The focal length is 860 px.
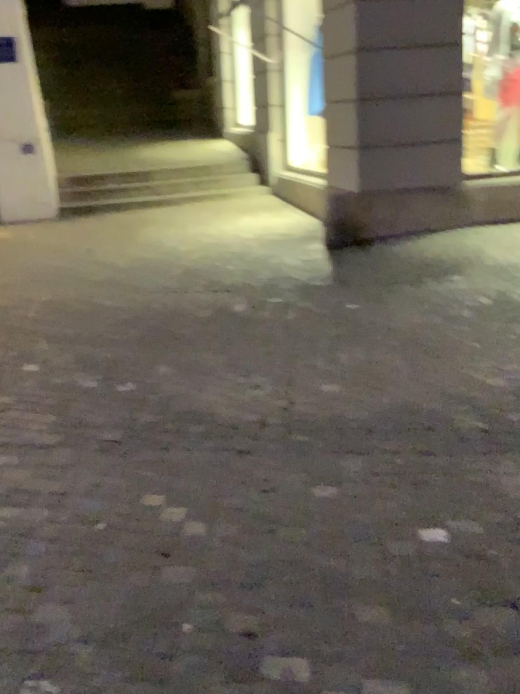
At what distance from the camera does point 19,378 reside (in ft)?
13.8

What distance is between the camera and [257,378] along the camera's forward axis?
4.07 meters

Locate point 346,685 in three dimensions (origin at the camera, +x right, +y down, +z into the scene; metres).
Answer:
(0.19, 0.74, 1.93)

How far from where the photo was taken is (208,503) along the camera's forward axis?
112 inches

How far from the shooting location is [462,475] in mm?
2984

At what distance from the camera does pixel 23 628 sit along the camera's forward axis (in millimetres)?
2161

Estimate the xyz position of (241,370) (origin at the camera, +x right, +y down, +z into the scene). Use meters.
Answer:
(-0.09, 0.11, 4.19)

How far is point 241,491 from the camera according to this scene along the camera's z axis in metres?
2.93

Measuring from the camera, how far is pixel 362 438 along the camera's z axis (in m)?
3.34

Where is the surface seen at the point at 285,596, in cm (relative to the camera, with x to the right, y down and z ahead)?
(7, 65, 228)

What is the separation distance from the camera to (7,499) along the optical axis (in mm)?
2913

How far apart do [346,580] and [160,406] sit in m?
1.60

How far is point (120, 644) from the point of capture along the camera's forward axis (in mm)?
2084
